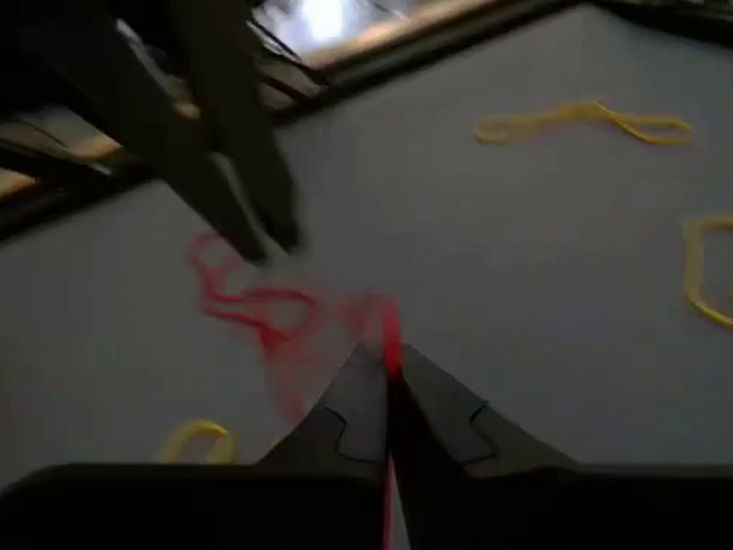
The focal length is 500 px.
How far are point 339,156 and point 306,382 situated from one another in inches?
8.37

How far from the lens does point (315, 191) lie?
14.37 inches

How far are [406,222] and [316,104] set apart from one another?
0.689ft

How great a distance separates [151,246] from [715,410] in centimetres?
34.4

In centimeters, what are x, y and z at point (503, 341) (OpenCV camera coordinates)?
(6.3, 3.1, 23.5)

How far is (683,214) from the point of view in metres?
0.270

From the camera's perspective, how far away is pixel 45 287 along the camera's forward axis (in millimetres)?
353

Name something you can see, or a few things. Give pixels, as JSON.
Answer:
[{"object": "red rubber band", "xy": [261, 315]}]

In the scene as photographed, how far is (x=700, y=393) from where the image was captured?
0.198 m

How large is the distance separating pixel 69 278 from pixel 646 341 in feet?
1.201

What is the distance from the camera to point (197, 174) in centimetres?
9.5

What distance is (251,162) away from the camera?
9.6 centimetres

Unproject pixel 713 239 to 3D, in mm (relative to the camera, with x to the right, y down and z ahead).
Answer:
(171, -18, 252)

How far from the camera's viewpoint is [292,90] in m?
0.467

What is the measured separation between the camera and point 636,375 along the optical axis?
209mm

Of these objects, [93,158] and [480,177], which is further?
[93,158]

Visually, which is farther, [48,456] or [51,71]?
[48,456]

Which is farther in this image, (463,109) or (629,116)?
(463,109)
